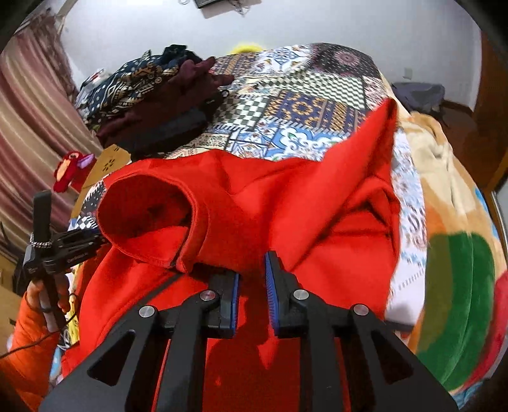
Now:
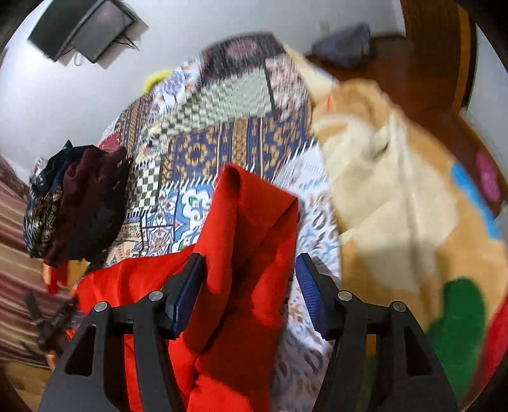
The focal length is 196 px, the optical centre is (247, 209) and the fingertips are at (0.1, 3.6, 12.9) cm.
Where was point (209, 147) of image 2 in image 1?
[314, 108]
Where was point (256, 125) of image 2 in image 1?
[353, 111]
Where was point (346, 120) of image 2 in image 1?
[422, 129]
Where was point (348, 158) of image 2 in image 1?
[422, 144]
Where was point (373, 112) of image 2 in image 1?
[436, 135]
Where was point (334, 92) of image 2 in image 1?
[414, 114]
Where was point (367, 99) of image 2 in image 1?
[434, 128]
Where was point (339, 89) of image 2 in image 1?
[418, 114]
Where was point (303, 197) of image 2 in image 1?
[395, 150]
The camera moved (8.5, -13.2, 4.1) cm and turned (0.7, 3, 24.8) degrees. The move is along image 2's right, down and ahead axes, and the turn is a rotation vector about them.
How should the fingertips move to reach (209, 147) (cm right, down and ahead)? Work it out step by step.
Match in image 1: (314, 108)
Lens distortion: too large to triangulate
Depth ≈ 31.0 cm
Right of the camera ≈ -6.4 cm
Down from the camera ≈ -10.4 cm
Offset = (right, down, depth) - fingertips = (-6.4, -10.4, 31.0) - (0.1, 3.6, 12.9) = (-6.5, -14.0, 18.1) cm
Between the fingers? no
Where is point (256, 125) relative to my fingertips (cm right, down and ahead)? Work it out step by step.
Match in image 1: (353, 111)
Lens distortion: too large to triangulate
Depth ≈ 30.0 cm
Right of the camera ≈ 1.5 cm
Down from the camera ≈ -13.8 cm
Offset = (right, down, depth) - fingertips = (1.5, -13.8, 30.0) - (0.1, 3.6, 12.9) = (1.4, -17.4, 17.1) cm
Between the fingers? no
